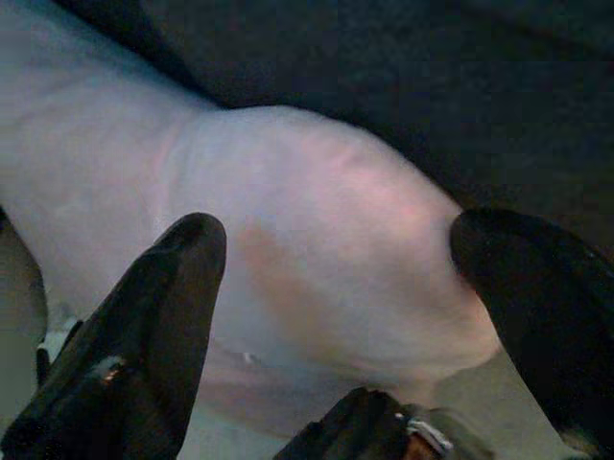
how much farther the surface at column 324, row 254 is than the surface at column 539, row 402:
1.8in
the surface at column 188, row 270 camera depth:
3.0in
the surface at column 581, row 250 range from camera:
2.7in
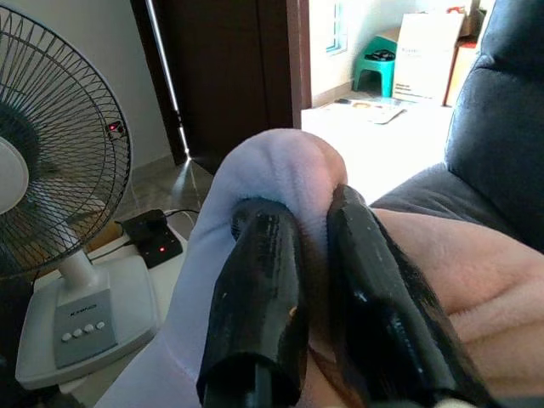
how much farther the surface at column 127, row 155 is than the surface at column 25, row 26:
4.3in
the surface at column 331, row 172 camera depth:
3.5in
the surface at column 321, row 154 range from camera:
3.5in
